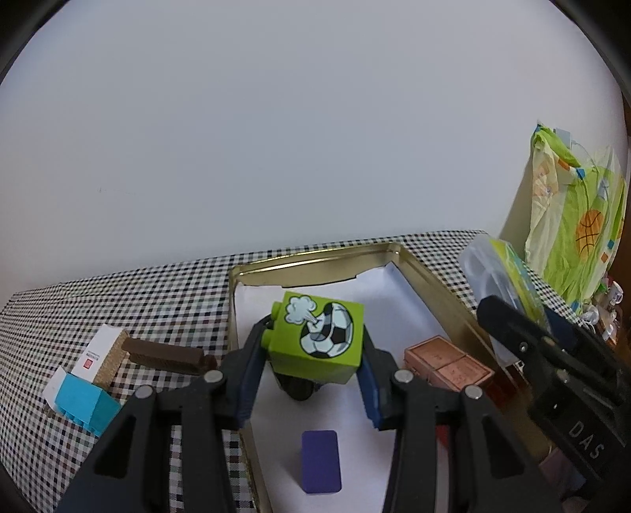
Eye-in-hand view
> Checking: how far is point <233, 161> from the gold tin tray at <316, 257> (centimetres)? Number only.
16.2
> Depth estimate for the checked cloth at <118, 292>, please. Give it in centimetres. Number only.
26.6
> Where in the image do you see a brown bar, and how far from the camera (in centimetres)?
<166, 355>, 17.7 cm
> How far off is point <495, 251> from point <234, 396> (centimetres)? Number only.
14.6
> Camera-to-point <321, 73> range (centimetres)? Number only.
22.5
